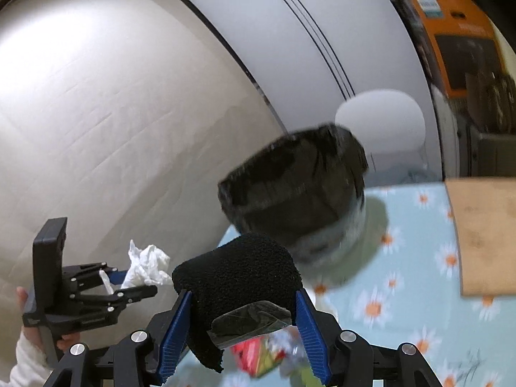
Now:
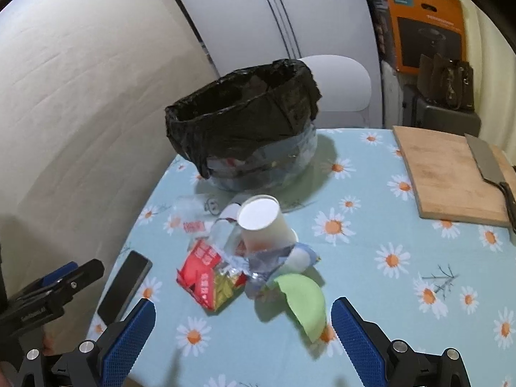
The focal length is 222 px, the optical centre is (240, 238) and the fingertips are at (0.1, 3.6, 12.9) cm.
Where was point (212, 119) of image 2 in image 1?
[257, 214]
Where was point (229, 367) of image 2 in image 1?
out of view
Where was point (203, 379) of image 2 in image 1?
out of view
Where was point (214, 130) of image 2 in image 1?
[260, 220]
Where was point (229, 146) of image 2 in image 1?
[276, 235]
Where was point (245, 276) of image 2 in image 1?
[284, 353]
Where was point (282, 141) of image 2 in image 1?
[326, 228]
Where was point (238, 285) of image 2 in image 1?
[277, 358]
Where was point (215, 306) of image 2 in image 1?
[256, 372]
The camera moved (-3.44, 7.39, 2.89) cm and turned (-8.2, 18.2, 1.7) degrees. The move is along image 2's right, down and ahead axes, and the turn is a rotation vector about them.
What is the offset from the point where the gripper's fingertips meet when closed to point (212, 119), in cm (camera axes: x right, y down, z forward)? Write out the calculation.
In image 1: (257, 214)
Lens distortion: too large to triangulate
Estimated depth ~ 24.5 cm
Right of the camera ~ -3.4 cm
Down from the camera ~ -14.8 cm
From the fingertips = (right, down, depth) - fingertips = (-3.4, -14.8, 24.5) - (0.1, 3.6, 12.9) = (-3.5, -18.4, 11.6) cm
Is that point where the fingertips would close? no
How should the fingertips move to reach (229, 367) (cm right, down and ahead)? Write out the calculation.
In image 1: out of view, so can't triangulate
Estimated depth ~ 25.3 cm
Right of the camera ~ -1.4 cm
Down from the camera ~ 16.7 cm
From the fingertips = (right, down, depth) - fingertips = (-1.4, 16.7, 25.3) - (0.1, 3.6, 12.9) = (-1.5, 13.1, 12.4) cm
Is that point where the fingertips would close? no
